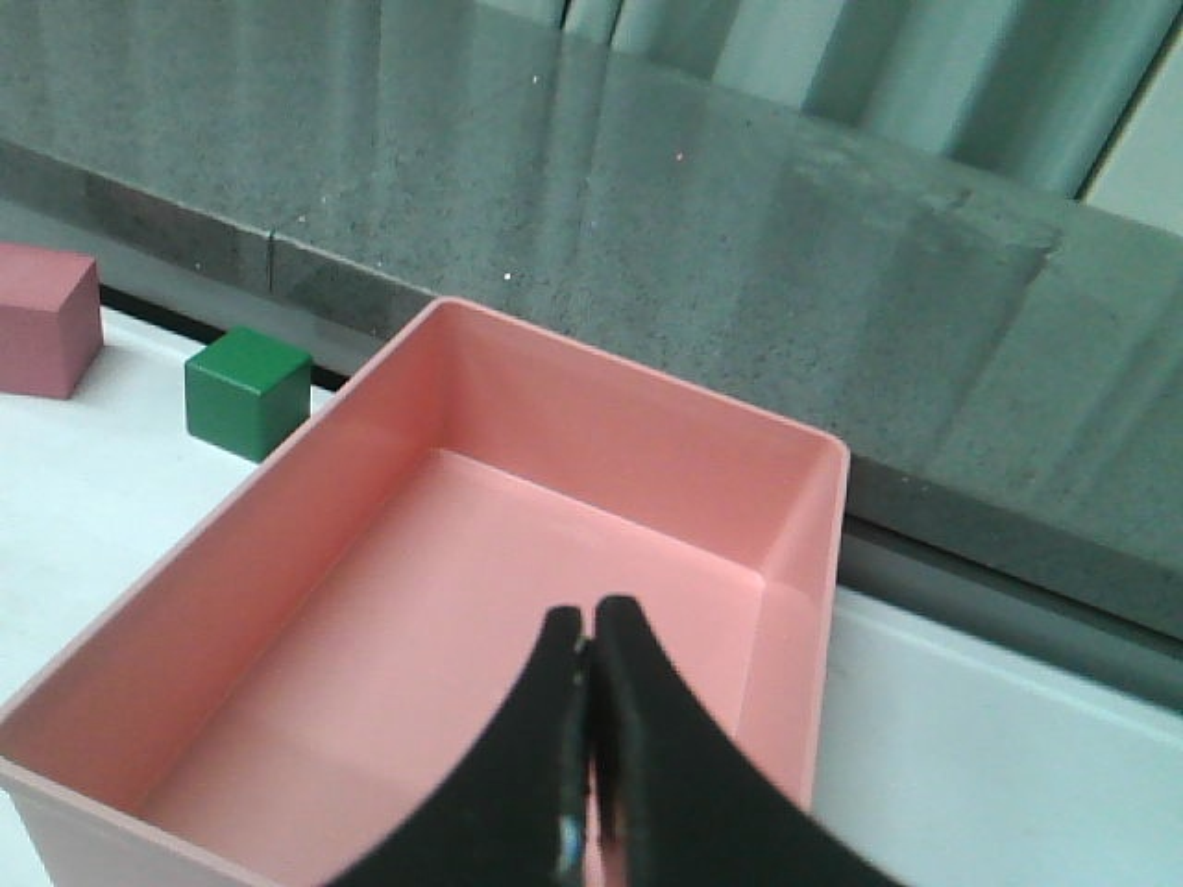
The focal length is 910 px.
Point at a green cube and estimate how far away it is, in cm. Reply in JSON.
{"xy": [248, 383], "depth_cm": 49.7}
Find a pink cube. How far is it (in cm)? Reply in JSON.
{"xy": [50, 328], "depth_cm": 49.6}
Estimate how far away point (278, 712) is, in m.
0.391
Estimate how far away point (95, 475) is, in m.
0.485
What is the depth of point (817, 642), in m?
0.374
